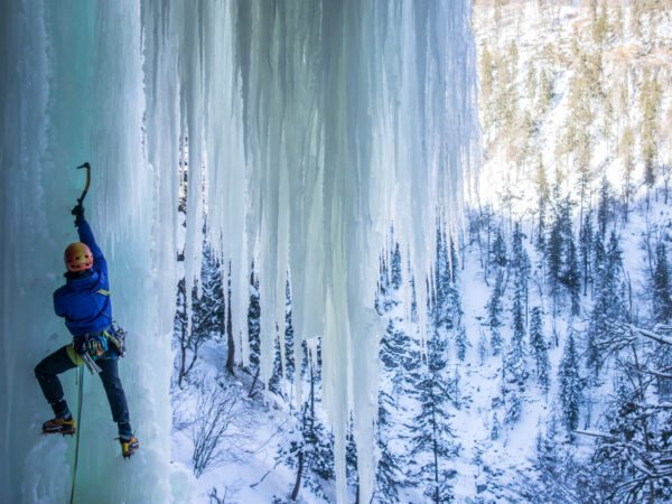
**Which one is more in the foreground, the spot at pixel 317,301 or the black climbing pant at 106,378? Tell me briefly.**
The spot at pixel 317,301, by the look of it.

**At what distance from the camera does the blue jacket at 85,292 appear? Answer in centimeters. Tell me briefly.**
Roughly 482 cm from the viewpoint.

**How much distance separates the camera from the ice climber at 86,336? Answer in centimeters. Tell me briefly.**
Close to 487 cm.

